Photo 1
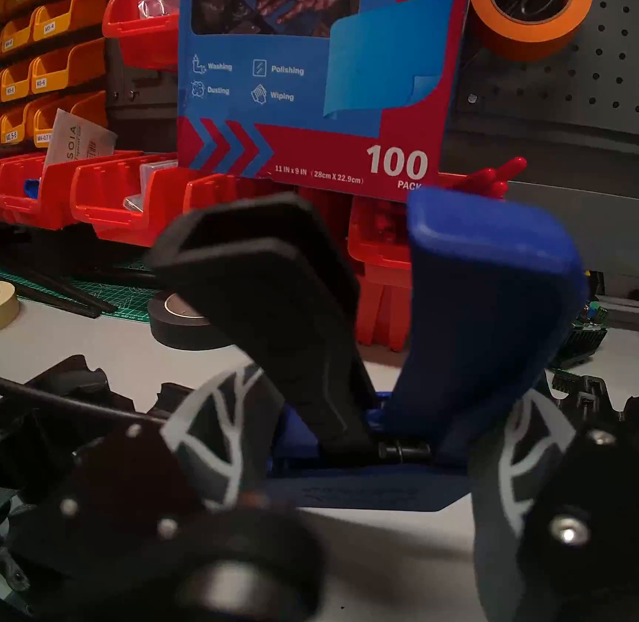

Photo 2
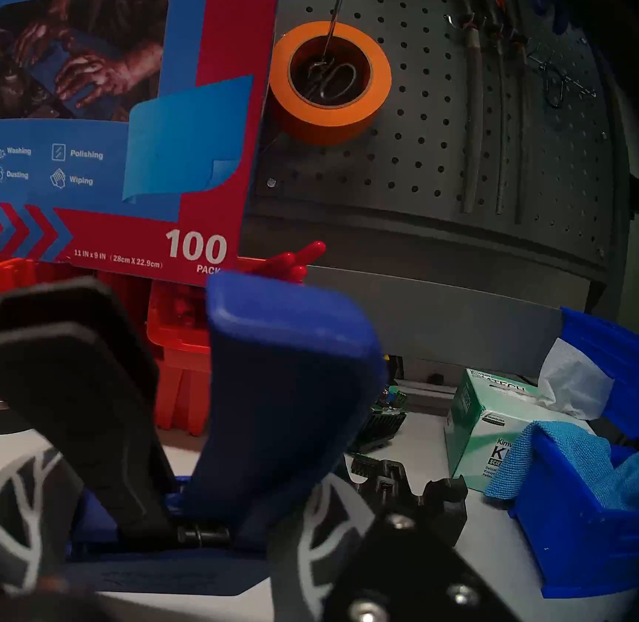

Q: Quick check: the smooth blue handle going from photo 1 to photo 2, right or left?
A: left
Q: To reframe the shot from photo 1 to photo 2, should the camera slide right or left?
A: right
